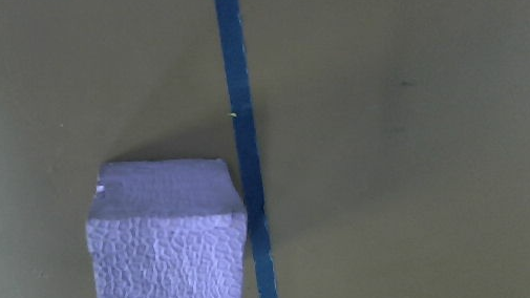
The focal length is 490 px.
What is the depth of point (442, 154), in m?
0.24
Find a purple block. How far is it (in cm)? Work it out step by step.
Pixel: (167, 259)
Opposite edges: (91, 259), (243, 253)
Apparent span = sqrt((243 - 91)^2 + (259 - 253)^2) = 152 px
Actual span ≈ 5.5 cm
Depth = focal length * actual span / apparent span = 490 * 5.5 / 152 = 17.7 cm
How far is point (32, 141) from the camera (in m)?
0.22
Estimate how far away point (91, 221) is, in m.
0.17
